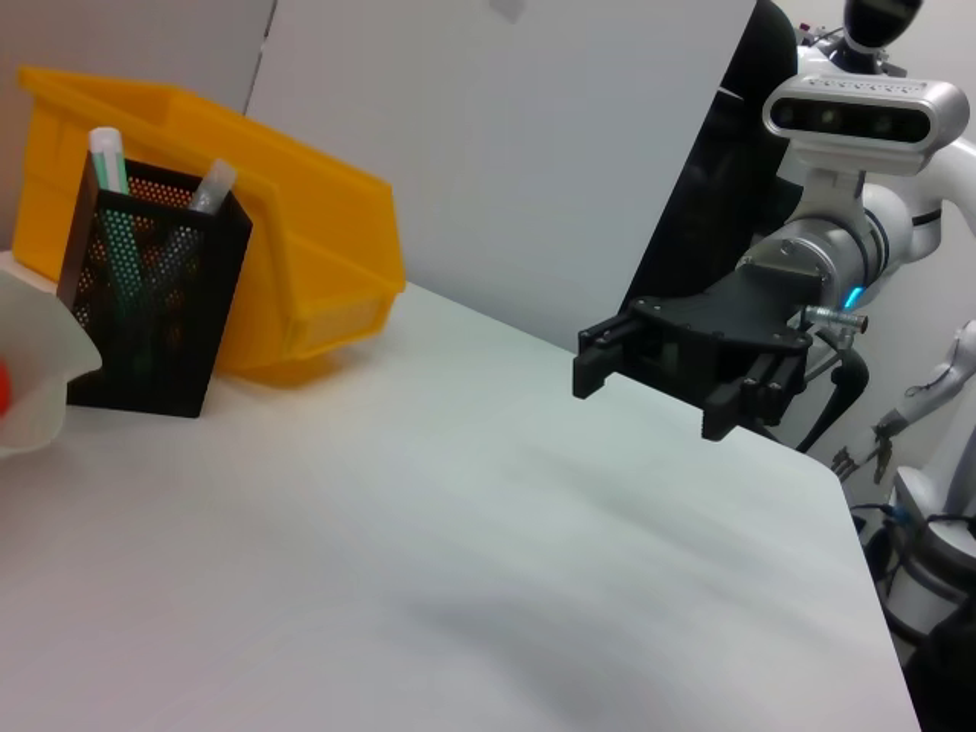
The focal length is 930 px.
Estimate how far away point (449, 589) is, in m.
0.428
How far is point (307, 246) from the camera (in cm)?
63.9
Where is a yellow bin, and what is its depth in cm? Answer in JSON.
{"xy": [321, 282], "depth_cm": 63.5}
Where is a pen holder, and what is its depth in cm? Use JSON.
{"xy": [150, 267], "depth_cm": 44.1}
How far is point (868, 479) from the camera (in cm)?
277.1
